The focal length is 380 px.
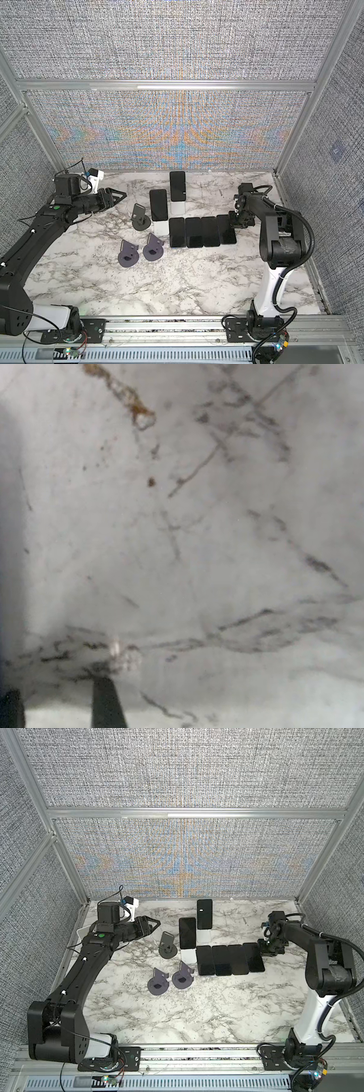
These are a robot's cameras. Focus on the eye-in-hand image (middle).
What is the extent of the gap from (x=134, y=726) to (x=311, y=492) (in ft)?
0.224

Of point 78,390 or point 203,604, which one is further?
point 203,604

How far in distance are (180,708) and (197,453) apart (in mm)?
62

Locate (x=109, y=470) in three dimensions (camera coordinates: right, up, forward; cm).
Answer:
(-1.5, 1.5, 8.1)

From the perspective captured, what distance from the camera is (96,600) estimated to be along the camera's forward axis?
92 millimetres

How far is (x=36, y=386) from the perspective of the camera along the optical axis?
70 millimetres

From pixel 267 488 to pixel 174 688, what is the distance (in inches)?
2.01

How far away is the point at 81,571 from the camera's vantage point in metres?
0.088

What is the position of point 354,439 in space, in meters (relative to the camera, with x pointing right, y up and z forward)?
(0.032, 0.021, 0.094)

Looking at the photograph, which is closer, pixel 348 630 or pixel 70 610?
pixel 70 610

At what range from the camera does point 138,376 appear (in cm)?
7.6

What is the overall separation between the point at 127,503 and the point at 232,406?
0.028m

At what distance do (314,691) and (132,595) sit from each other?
0.169 feet

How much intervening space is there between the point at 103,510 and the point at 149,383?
1.06 inches

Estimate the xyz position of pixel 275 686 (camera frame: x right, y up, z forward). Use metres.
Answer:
(0.020, -0.031, 0.113)

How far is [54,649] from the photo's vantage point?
93 mm

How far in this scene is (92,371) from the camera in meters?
0.073

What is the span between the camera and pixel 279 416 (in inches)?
3.45

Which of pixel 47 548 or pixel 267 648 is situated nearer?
pixel 47 548

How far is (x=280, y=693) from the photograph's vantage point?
114mm

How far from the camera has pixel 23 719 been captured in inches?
3.31
